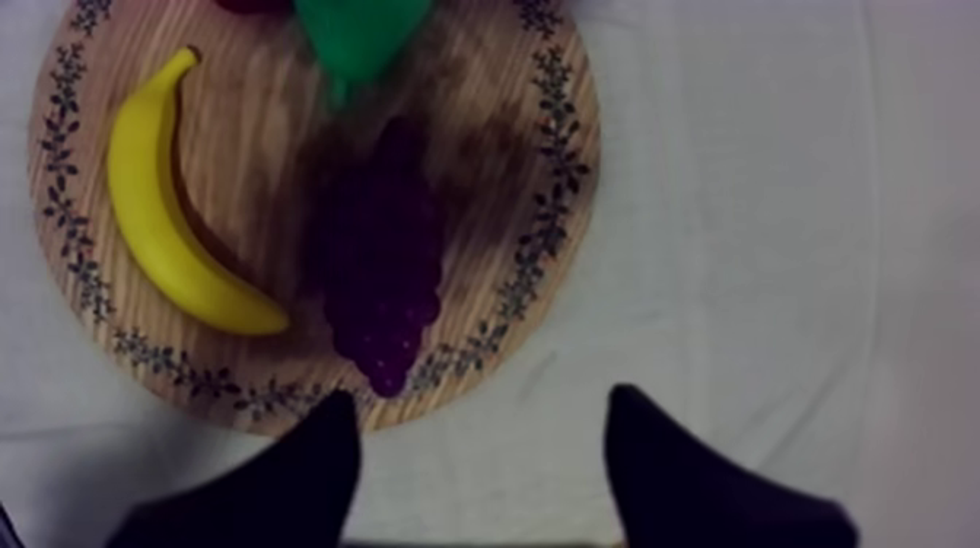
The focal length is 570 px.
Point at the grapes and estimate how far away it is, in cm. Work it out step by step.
Position in the image: (382, 263)
Edges: (367, 377), (380, 135)
Apparent size = sqrt((380 - 367)**2 + (377 - 135)**2) = 242 px
Actual size ~ 11.1 cm
Depth = focal length * actual size / apparent size = 570 * 11.1 / 242 = 26.1 cm
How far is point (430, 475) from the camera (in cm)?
32.1
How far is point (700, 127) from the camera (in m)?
0.31
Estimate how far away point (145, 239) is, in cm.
21.7
